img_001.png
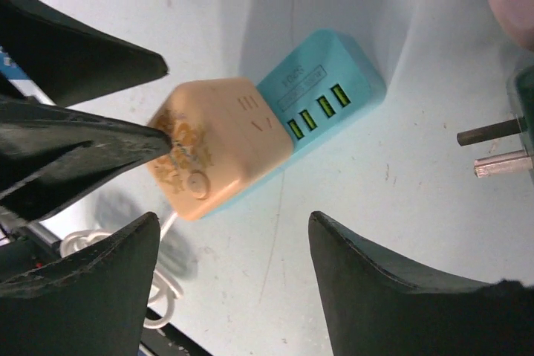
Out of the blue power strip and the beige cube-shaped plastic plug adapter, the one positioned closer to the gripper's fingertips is the beige cube-shaped plastic plug adapter.
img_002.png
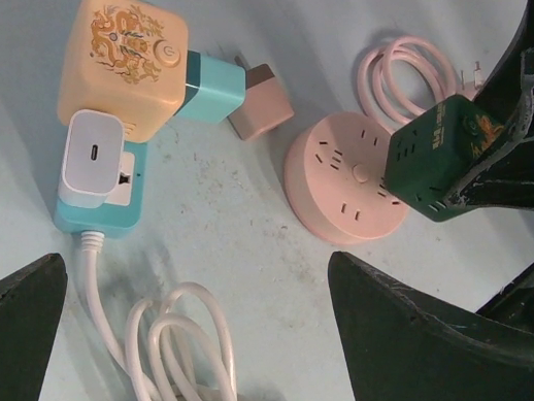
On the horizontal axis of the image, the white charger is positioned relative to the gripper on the left.
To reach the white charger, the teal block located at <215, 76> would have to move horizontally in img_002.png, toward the left.
